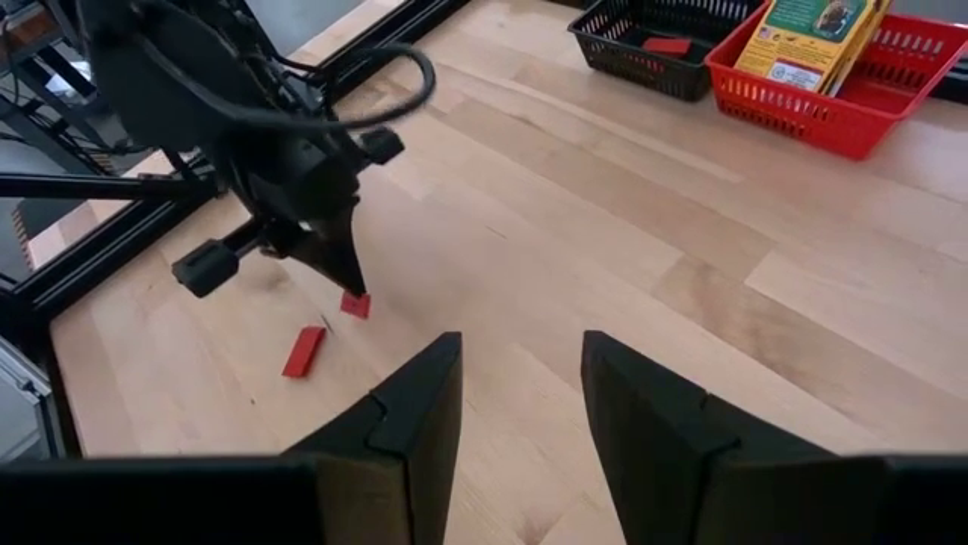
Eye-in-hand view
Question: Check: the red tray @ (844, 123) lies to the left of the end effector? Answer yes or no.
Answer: No

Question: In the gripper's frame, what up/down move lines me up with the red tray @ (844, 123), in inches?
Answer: The gripper should go 1.1 in up.

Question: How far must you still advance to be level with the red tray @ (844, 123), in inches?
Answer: That'd be 11.5 in.

